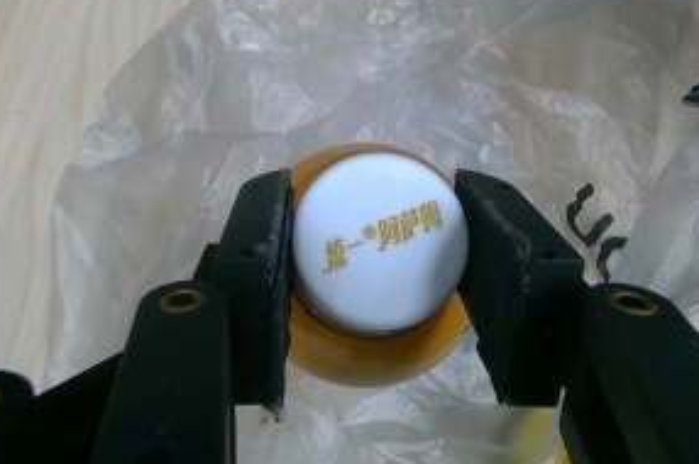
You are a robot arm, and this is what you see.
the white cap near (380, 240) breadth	3.0 centimeters.
